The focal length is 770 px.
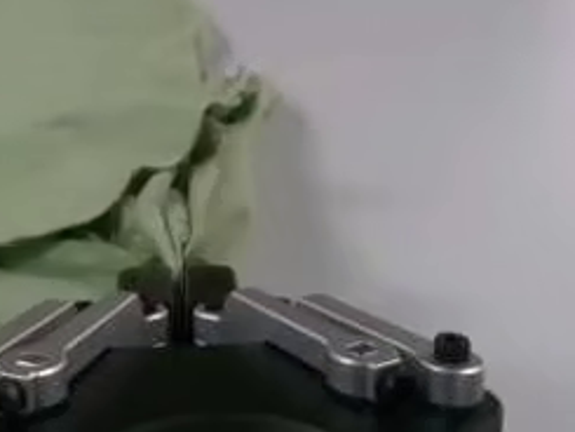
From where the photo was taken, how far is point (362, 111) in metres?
0.39

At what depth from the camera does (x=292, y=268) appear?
296mm

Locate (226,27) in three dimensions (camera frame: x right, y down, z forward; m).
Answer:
(-0.037, -0.114, 0.456)

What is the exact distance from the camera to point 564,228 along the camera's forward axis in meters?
0.33

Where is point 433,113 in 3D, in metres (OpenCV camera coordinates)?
(0.073, -0.052, 0.399)

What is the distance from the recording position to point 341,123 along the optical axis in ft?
1.26

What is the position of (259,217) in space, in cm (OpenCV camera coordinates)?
(-1.2, 0.0, 31.7)

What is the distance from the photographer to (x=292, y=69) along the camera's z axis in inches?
16.59

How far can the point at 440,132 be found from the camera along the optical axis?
15.15 inches

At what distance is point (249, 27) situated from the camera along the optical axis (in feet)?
1.51

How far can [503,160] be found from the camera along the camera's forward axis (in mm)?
370

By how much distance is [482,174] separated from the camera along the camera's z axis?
36.0cm

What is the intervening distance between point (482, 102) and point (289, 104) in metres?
0.10
